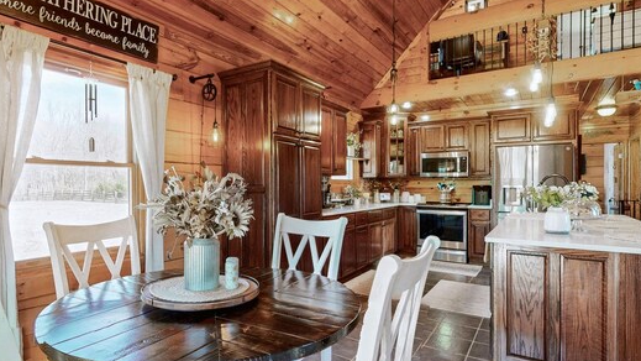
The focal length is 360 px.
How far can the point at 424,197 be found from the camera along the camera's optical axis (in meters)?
6.84

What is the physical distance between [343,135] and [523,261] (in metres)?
3.49

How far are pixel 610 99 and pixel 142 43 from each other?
594 centimetres

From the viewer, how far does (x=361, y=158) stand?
651 cm

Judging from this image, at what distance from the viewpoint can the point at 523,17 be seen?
5263mm

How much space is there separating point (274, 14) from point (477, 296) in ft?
12.4

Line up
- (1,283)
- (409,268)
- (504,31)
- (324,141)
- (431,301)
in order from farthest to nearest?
(504,31) > (324,141) > (431,301) > (1,283) > (409,268)

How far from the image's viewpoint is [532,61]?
563cm

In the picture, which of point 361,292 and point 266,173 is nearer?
point 266,173

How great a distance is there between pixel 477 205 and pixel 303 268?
11.4ft

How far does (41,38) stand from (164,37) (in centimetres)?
102

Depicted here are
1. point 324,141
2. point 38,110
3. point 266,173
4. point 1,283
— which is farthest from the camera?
point 324,141

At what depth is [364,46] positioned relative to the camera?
5.26 meters

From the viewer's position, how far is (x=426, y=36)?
6097 mm

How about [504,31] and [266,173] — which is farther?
[504,31]

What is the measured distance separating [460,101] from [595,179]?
16.0 ft

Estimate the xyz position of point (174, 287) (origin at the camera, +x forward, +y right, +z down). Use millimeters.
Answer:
(1518, -632, 462)

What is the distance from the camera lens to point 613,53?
4726 mm

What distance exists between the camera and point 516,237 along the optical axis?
2415mm

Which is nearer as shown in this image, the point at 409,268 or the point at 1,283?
the point at 409,268

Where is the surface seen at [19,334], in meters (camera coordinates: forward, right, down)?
(2.04, -1.82, 0.93)

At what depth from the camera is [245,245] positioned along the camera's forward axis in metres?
3.42

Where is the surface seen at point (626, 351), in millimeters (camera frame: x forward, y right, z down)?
(2155, 1701, 957)
